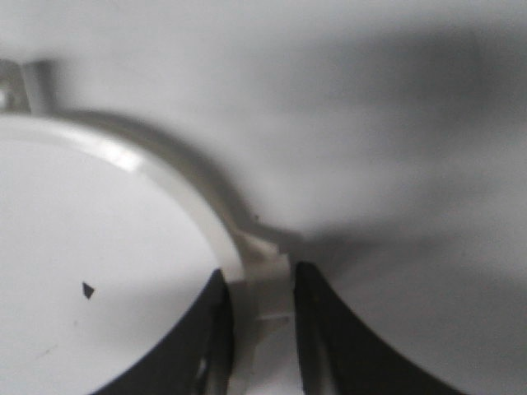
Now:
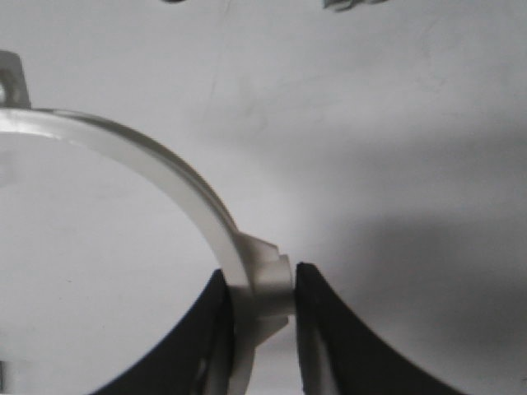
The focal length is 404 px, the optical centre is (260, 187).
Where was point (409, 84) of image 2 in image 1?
out of view
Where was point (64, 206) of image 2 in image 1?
out of view
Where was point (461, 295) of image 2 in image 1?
out of view
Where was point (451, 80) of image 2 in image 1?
out of view
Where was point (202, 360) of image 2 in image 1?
on the gripper
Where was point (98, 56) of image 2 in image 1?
out of view
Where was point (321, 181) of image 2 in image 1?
out of view
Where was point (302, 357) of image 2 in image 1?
on the gripper
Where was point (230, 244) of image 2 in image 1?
moved
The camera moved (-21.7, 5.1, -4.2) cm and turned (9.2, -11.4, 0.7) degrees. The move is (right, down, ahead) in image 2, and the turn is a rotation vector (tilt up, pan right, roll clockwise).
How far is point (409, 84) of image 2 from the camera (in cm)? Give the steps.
In image 1: out of view, so can't triangulate
Depth ≈ 20.5 cm
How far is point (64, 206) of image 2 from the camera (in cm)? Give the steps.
In image 1: out of view, so can't triangulate
Depth ≈ 24.7 cm
